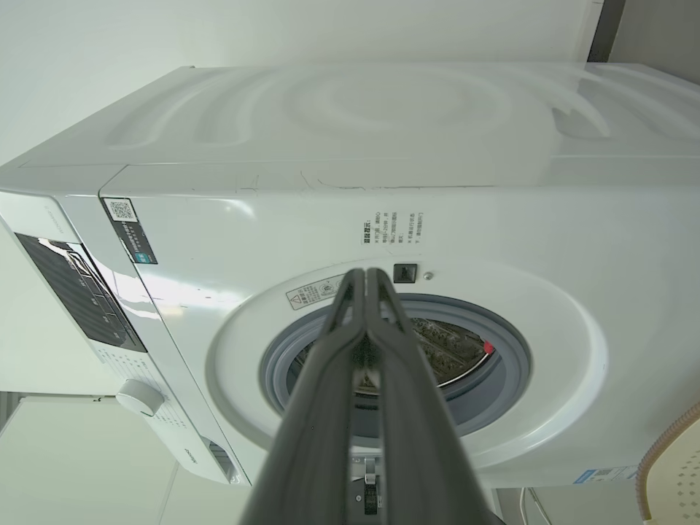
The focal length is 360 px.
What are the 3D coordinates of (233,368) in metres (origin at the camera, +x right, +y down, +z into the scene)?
(-0.143, 0.130, 0.447)

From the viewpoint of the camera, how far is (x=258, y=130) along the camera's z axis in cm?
38.1

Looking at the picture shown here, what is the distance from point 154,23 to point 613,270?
2.891ft

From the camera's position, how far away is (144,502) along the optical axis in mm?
1186

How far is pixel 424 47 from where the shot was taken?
74.1 centimetres

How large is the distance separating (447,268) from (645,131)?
0.849ft

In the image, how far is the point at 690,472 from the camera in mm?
448

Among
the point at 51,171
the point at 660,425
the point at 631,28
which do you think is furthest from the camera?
the point at 631,28

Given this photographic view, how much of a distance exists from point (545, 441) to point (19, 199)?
2.267 feet

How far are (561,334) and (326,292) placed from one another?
27.3 centimetres

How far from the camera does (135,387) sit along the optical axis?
0.467 m

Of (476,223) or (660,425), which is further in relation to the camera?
(660,425)

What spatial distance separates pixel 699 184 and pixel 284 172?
33.1cm

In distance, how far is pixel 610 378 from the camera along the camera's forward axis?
41.9cm

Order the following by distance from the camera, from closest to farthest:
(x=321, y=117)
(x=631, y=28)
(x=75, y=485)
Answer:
(x=321, y=117) → (x=631, y=28) → (x=75, y=485)

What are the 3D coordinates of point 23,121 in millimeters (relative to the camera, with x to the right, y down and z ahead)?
(-750, -324, 816)

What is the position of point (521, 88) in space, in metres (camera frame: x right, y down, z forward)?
(0.248, -0.252, 0.506)

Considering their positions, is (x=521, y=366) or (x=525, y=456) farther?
(x=525, y=456)

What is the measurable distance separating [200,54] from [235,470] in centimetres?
80.7

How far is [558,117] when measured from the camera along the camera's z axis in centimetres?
39.5

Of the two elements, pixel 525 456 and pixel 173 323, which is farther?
pixel 525 456

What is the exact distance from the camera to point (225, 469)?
62.2 cm

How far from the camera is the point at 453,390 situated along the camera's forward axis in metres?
0.607
